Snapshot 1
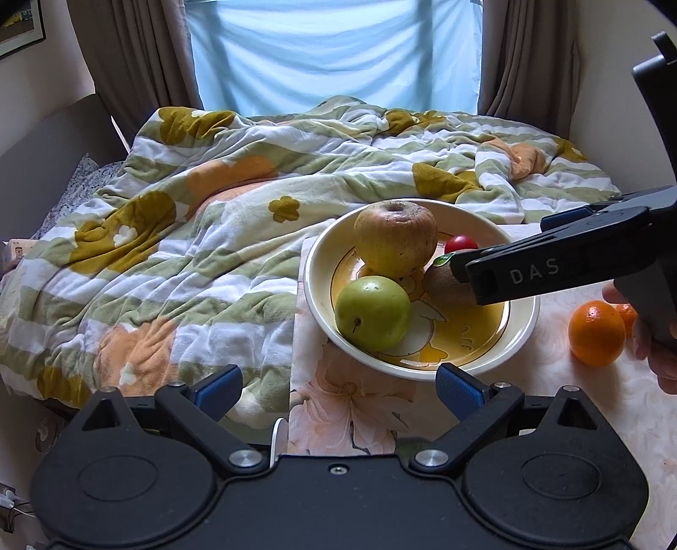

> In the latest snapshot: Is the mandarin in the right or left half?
right
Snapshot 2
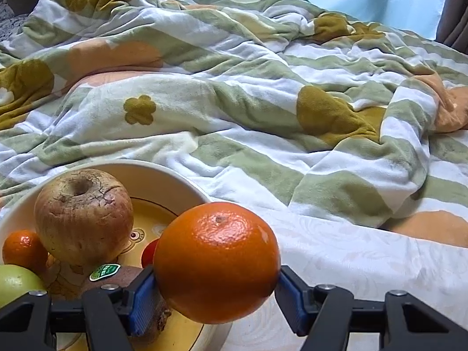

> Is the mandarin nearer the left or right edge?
left
